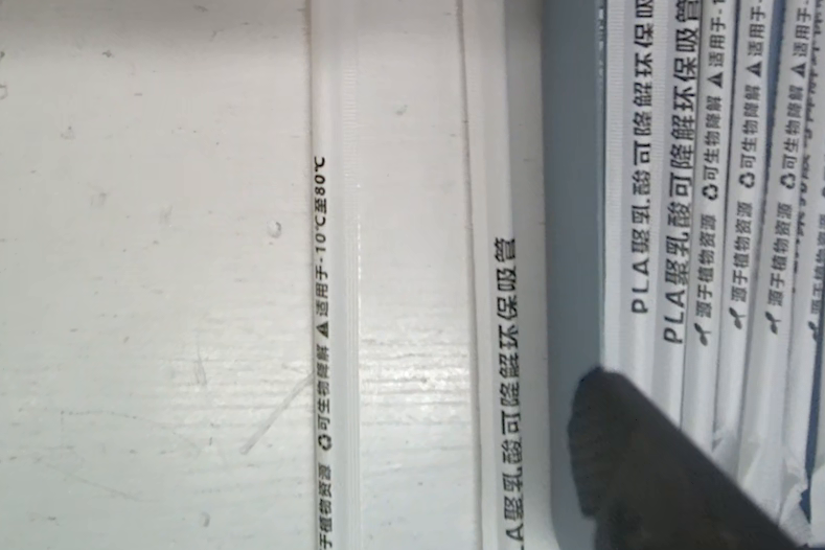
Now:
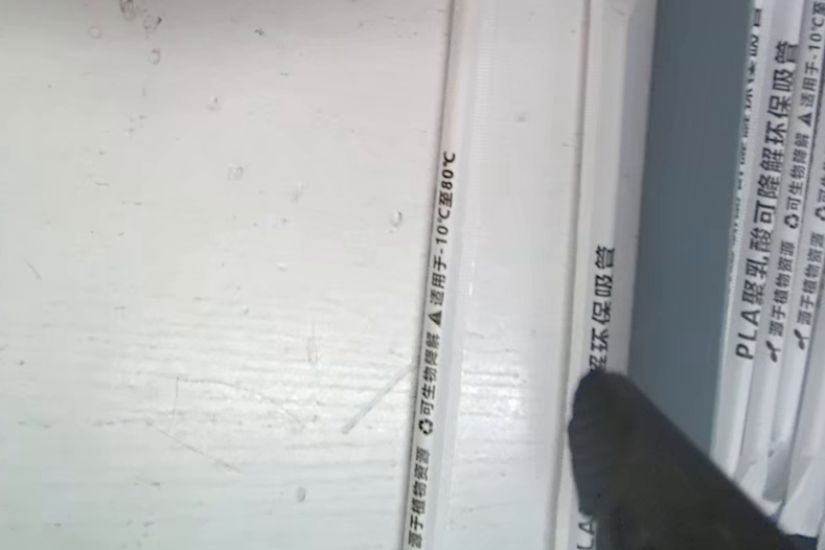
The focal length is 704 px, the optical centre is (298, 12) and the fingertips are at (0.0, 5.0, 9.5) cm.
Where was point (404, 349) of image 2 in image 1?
[298, 363]
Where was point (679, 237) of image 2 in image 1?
[582, 221]
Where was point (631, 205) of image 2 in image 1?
[532, 191]
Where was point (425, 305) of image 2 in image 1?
[313, 317]
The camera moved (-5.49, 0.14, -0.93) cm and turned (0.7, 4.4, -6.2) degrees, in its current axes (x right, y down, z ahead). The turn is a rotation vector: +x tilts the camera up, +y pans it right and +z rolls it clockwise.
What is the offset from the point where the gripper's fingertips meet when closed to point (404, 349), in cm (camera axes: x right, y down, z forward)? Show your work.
Match in image 1: (298, 363)
Lens distortion: small
Without the rotation = (298, 363) rotated by (-0.7, -4.4, 6.2) degrees = (205, 371)
Parallax in x = 205 − 404 = -199 px
Pixels from centre = 205 − 298 = -93 px
Depth = (focal length × move right − pixels from centre × move ahead) ÷ parallax = (704 × (-5.49) − (-93) × (-0.93)) ÷ (-199) = (-3864.96 − 86.49) ÷ (-199) = -3951.45 ÷ (-199) = 19.9 cm
Right of the camera ≈ 3.0 cm
Down from the camera ≈ 8.9 cm
From the fingertips = (right, down, depth) − fingertips = (3.0, 8.9, 19.9) − (0.0, 5.0, 9.5) = (3.0, 3.9, 10.4) cm
Between the fingers? no
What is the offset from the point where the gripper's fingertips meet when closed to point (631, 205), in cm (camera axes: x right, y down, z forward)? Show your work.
Match in image 1: (532, 191)
Lens distortion: small
Without the rotation = (532, 191) rotated by (-0.7, -4.4, 6.2) degrees = (454, 217)
Parallax in x = 454 − 631 = -177 px
Pixels from centre = 454 − 298 = 156 px
Depth = (focal length × move right − pixels from centre × move ahead) ÷ parallax = (704 × (-5.49) − 156 × (-0.93)) ÷ (-177) = (-3864.96 − (-145.08)) ÷ (-177) = -3719.88 ÷ (-177) = 21.0 cm
Right of the camera ≈ 9.9 cm
Down from the camera ≈ 5.4 cm
From the fingertips = (right, down, depth) − fingertips = (9.9, 5.4, 21.0) − (0.0, 5.0, 9.5) = (9.9, 0.4, 11.5) cm
Between the fingers? no
